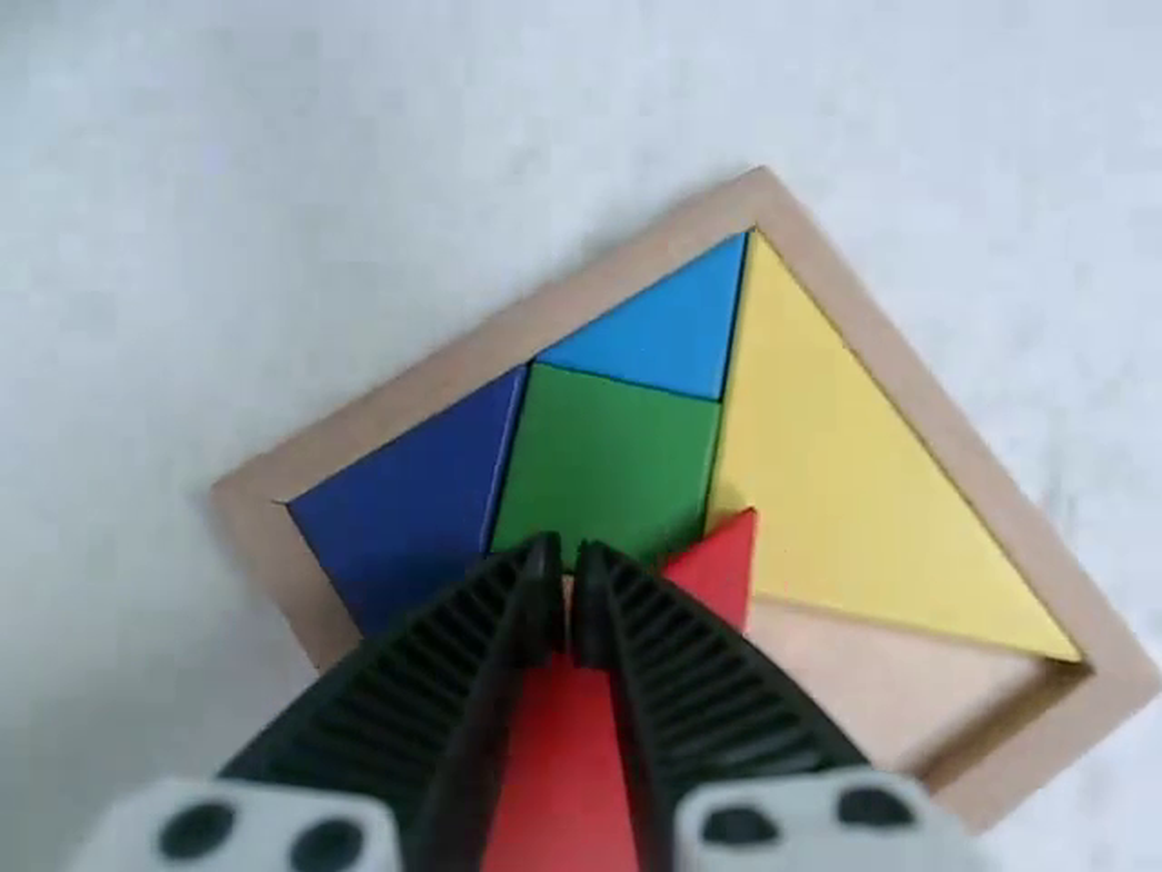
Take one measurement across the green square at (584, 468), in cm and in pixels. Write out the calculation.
Real size ≈ 3.7 cm
Edge pixels: (512, 454), (704, 492)
Apparent size = √((704 - 512)² + (492 - 454)²) = 196 px
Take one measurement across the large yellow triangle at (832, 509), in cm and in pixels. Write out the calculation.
Real size ≈ 4.0 cm
Edge pixels: (760, 565), (920, 442)
Apparent size = √((920 - 760)² + (565 - 442)²) = 202 px
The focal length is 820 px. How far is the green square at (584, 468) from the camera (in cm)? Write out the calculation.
Depth = focal length · real size / apparent size = 820 · 3.7 / 196 = 15.5 cm
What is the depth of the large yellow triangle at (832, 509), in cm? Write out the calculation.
Depth = focal length · real size / apparent size = 820 · 4.0 / 202 = 16.2 cm
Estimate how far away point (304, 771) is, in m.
0.08
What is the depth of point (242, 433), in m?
0.16
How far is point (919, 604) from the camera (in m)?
0.15
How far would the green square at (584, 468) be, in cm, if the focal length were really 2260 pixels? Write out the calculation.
Depth = focal length · real size / apparent size = 2260 · 3.7 / 196 = 42.7 cm
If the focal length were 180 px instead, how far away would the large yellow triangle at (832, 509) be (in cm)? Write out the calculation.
Depth = focal length · real size / apparent size = 180 · 4.0 / 202 = 3.6 cm
